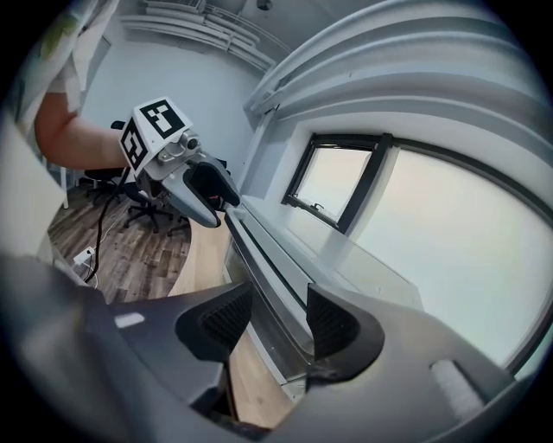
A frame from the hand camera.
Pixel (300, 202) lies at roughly 1503 millimeters from the camera.
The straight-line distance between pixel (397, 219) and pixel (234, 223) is 1028 millimeters.
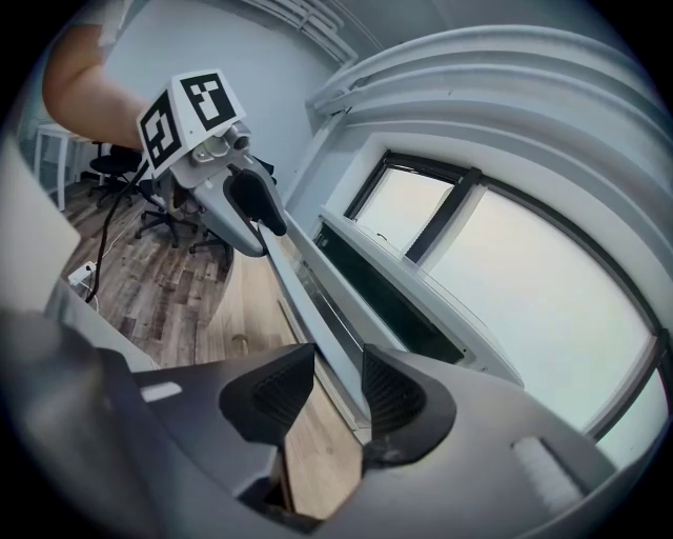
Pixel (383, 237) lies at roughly 1350 millimeters from the camera.
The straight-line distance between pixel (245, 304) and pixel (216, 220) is 259 millimeters.
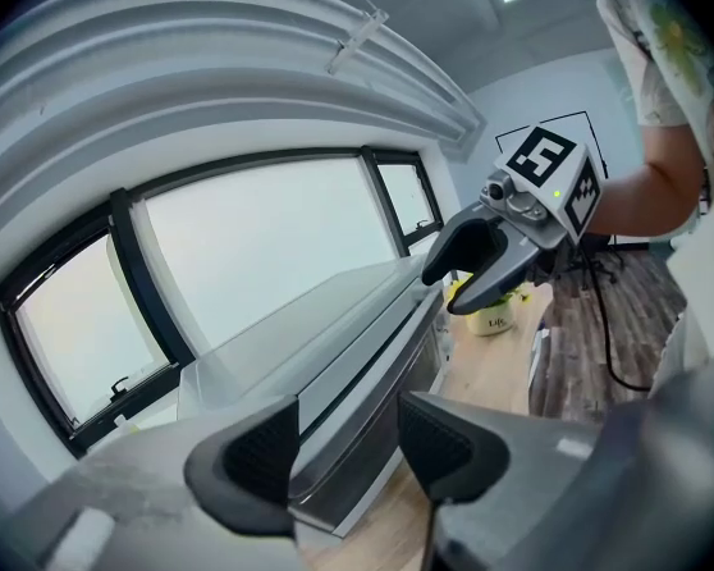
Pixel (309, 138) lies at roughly 982 millimeters from the camera.
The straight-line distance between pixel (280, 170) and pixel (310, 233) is 430 millimeters.
